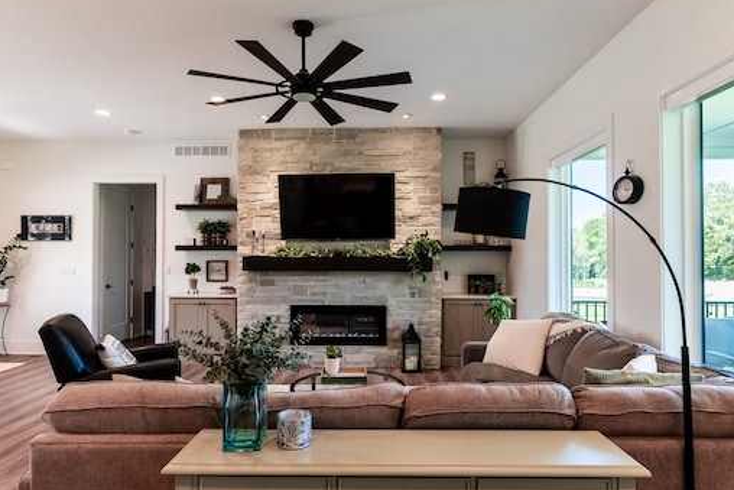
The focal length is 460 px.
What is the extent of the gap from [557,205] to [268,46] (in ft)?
10.3

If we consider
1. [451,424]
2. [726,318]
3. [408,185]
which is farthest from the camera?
[408,185]

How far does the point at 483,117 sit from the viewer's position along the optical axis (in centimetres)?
522

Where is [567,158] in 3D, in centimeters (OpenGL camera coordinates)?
(183, 79, -421)

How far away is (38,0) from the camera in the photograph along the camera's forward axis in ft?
9.07

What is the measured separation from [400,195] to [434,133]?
33.5 inches

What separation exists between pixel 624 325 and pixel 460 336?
2.53m

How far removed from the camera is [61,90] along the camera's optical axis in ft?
14.1

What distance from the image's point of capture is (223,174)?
6206 mm

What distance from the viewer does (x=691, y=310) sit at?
267 cm

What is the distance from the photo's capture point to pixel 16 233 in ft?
20.3

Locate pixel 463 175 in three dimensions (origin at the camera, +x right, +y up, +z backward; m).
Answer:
(1.28, 0.92, -6.12)

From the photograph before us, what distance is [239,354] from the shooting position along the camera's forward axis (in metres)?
1.56

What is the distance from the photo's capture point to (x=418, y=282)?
557 centimetres

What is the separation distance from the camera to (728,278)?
2637mm

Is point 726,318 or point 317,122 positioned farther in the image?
point 317,122

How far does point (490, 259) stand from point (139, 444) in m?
5.11

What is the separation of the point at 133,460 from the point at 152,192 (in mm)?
7139

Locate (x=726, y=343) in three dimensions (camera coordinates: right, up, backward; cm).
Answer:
(207, -57, -265)

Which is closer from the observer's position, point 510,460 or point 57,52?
point 510,460

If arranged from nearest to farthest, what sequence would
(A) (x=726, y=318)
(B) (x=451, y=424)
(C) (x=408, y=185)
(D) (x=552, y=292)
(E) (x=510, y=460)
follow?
(E) (x=510, y=460), (B) (x=451, y=424), (A) (x=726, y=318), (D) (x=552, y=292), (C) (x=408, y=185)

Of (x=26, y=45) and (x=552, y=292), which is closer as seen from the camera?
(x=26, y=45)

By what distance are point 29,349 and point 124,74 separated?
4334mm
